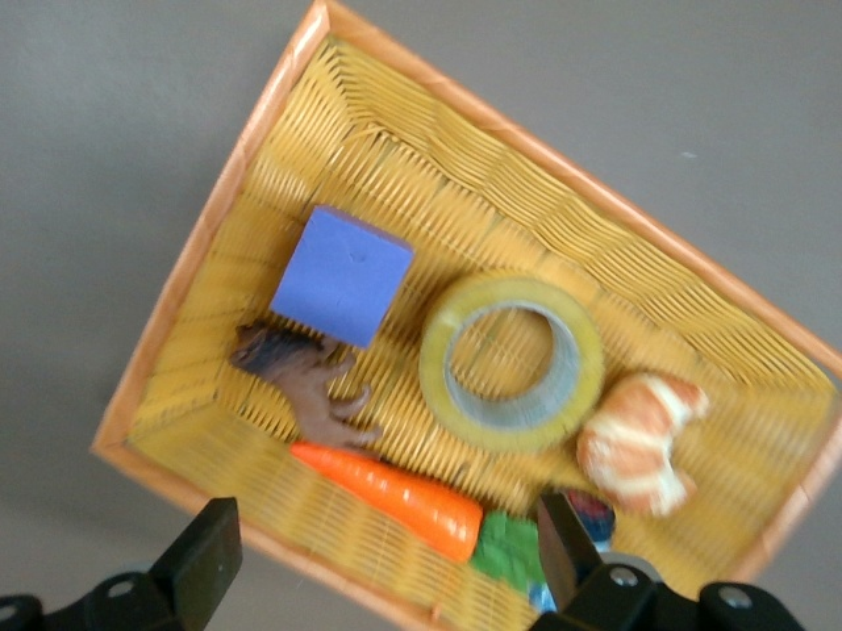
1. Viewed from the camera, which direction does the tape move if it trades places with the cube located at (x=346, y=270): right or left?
left
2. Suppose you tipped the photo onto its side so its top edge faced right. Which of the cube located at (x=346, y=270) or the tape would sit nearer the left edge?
the tape
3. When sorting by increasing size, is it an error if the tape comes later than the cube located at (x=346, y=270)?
no
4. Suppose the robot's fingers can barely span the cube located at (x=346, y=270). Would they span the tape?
no
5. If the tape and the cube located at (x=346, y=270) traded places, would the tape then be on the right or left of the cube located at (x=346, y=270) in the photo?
left
